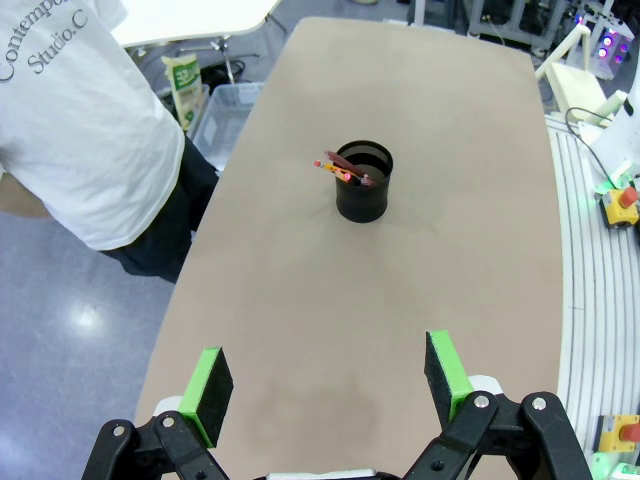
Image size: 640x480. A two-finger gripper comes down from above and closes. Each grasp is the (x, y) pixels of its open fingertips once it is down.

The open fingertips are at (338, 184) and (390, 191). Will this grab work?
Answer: No

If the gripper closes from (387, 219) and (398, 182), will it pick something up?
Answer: No

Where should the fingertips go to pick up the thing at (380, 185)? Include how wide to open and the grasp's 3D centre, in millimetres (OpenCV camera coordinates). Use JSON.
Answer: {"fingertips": [[333, 199], [376, 169]], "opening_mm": 78, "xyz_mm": [48, -88, 490]}

